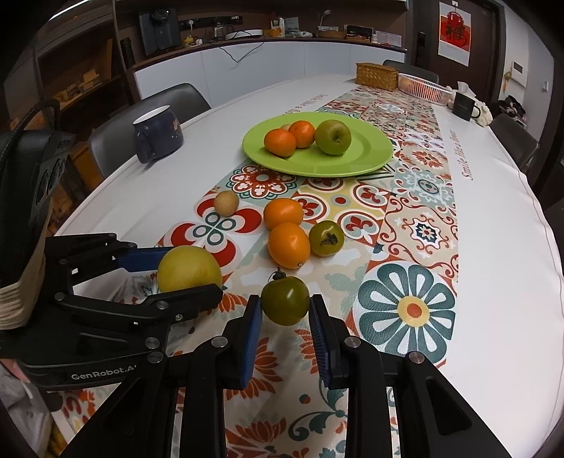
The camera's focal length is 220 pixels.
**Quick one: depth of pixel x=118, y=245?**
130 mm

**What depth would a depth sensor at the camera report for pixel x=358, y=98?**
511 mm

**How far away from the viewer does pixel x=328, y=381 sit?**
67 mm

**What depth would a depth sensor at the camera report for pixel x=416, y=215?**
208 mm

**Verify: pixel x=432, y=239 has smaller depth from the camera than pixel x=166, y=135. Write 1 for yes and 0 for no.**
1

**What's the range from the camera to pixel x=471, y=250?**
173 mm

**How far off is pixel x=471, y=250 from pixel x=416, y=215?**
79 mm

